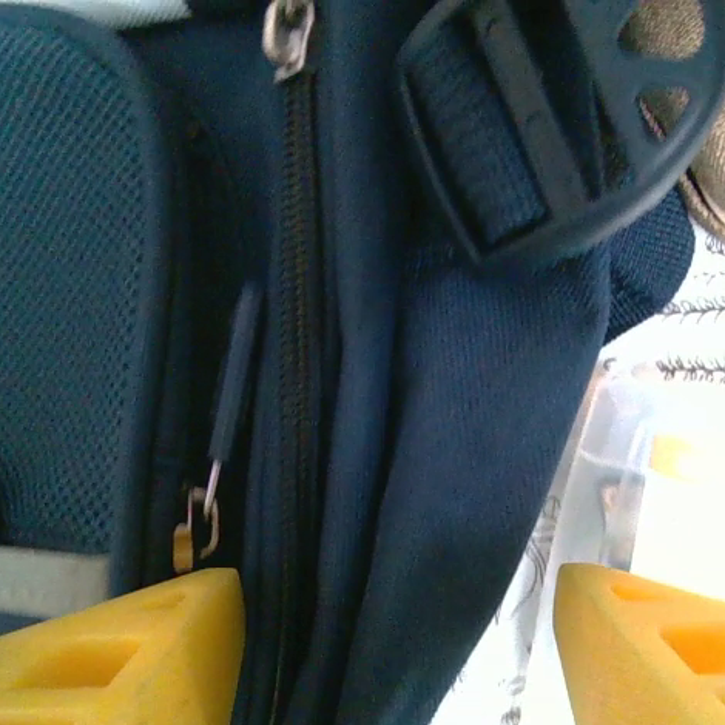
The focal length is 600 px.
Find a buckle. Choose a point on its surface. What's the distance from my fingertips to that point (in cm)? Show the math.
Where the fingertips would meet: pixel (399, 591), depth ≈ 9.4 cm
Buckle: pixel (603, 162), depth ≈ 6.6 cm
Forward = object depth - fingertip depth = 6.6 - 9.4 = -2.8 cm
Right of the fingertips ≈ 2.2 cm
Down from the fingertips ≈ -5.7 cm
Total distance = √(forward² + right² + down²) = √((-2.8)² + 2.2² + (-5.7)²) = 6.7 cm
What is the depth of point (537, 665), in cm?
13.3
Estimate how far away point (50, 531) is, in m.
0.098
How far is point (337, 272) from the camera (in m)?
0.089
